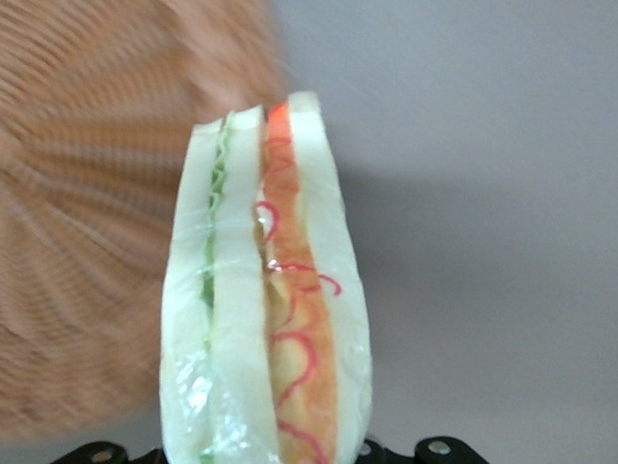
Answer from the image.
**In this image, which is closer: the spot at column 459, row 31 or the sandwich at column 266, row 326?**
sandwich at column 266, row 326

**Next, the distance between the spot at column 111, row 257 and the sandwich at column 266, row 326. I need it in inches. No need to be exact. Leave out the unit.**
7

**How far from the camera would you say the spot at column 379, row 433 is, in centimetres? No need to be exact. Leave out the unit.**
29

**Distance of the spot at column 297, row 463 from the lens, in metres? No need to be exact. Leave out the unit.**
0.09

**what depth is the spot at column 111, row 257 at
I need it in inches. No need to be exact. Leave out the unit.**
10

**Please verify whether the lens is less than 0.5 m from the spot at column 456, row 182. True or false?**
True.

